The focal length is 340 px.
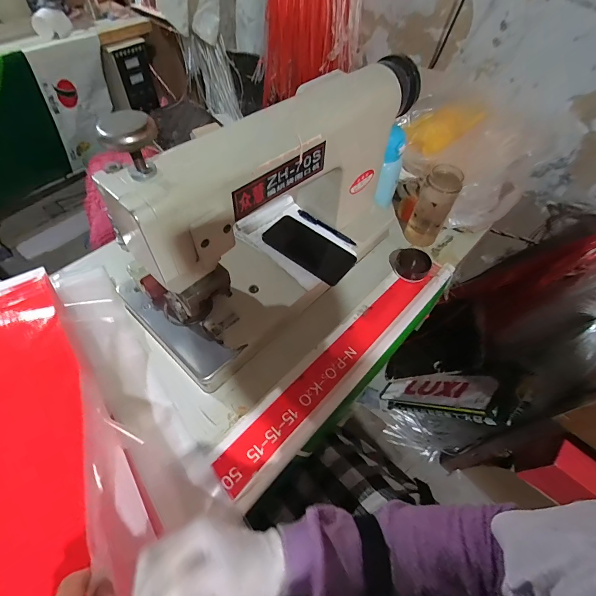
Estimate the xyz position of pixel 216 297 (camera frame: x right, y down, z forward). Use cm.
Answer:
(-13.0, -0.1, 54.5)

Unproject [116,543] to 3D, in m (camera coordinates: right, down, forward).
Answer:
(-0.180, 0.243, 0.339)

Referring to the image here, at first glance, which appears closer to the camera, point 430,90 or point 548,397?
point 548,397

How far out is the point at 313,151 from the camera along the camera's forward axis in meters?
0.45

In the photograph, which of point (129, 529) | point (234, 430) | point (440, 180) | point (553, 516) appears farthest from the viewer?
point (440, 180)

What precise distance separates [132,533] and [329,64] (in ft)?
3.58

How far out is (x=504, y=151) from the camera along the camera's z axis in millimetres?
697

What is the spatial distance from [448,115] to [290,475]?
2.725 feet

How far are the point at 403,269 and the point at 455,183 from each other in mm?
174

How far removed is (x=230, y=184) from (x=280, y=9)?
0.78m

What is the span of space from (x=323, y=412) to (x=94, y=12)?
1667mm

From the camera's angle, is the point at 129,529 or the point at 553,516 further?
the point at 129,529

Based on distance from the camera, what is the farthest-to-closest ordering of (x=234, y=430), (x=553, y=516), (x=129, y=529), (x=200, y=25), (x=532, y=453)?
(x=200, y=25) → (x=532, y=453) → (x=234, y=430) → (x=129, y=529) → (x=553, y=516)

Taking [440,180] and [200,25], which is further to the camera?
[200,25]

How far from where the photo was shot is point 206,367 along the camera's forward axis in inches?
19.07

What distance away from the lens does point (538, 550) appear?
0.25 meters

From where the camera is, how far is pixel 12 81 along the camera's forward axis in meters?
1.14

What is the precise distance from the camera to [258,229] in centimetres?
62.5

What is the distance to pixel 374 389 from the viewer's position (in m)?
1.22

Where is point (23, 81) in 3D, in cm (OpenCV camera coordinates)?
(-92.6, -73.1, 115.4)

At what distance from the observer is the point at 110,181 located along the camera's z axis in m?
0.34

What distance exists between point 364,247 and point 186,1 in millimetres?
1193

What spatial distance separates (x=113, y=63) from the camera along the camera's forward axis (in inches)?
50.52
